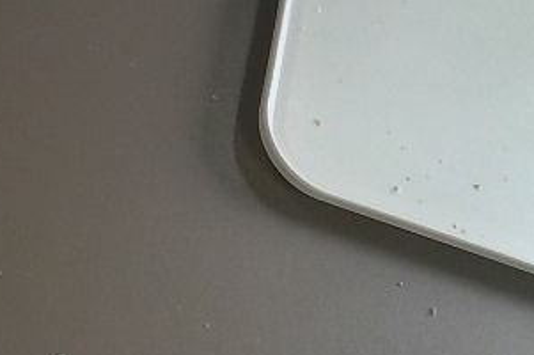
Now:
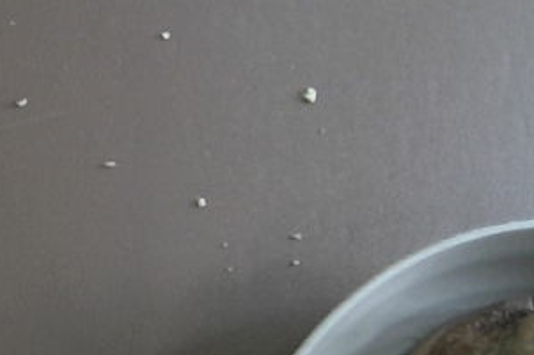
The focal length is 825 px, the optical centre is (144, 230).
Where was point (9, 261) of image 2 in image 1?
out of view
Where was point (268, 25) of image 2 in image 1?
out of view
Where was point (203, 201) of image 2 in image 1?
out of view
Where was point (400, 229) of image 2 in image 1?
out of view
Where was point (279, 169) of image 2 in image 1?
out of view
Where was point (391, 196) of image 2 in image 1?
out of view
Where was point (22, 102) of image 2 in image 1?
out of view
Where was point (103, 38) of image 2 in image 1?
out of view
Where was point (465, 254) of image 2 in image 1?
out of view
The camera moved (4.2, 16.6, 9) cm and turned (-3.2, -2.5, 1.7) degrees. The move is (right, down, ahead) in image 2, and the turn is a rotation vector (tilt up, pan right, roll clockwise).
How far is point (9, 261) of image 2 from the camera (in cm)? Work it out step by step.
In image 1: out of view, so can't triangulate
Depth ≈ 18.0 cm
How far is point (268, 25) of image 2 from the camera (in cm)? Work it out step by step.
In image 1: out of view, so can't triangulate
Depth ≈ 21.6 cm
